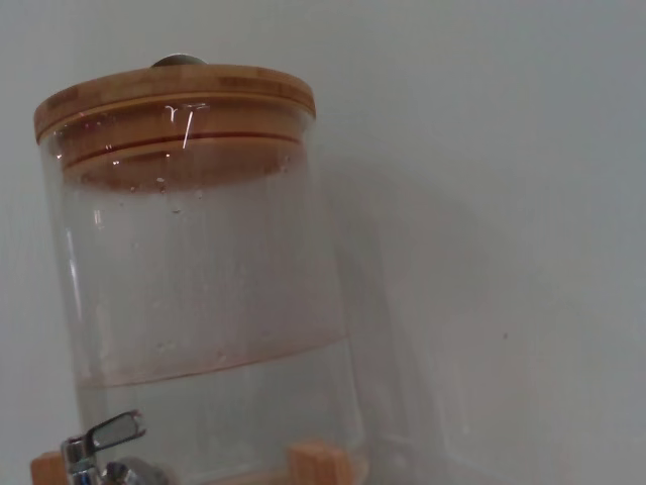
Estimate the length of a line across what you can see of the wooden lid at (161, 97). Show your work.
Physical size ≈ 13.3 cm
Edges: (36, 110), (306, 84)
Size in pixels = √((306 - 36)² + (110 - 84)²) = 271 px
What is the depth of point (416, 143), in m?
0.403
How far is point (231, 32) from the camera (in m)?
0.452
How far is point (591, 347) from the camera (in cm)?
36.7
